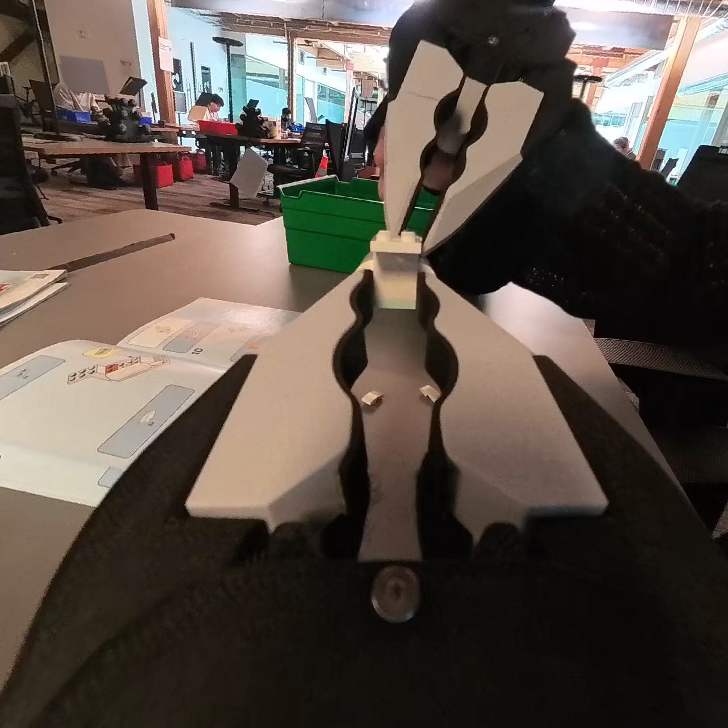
Give me the range from the camera to the small white brick assembly at (395, 290). Tell me briefly.
Answer: 13.9 cm or so.
How much larger is the depth of the grey table at (189, 252) than that of point (399, 189)? Tell me briefly.
Answer: About 41.1 cm further away.
Estimate depth: point (49, 418). Answer in a sentence.
Answer: The camera is 23.0 cm from point (49, 418).
From the viewpoint of this shot, is point (66, 193) under 800 cm away?
Answer: Yep.
How far into the scene is point (516, 143), counting from the camera? Tell me briefly.
Answer: About 16.5 cm from the camera.
how far away is point (254, 109) from the camera in this shot
Answer in a sentence.
Answer: The camera is 407.3 cm from point (254, 109).
Estimate the camera's range to point (302, 515). Answer in a sentence.
Answer: The camera is 6.9 cm from point (302, 515).
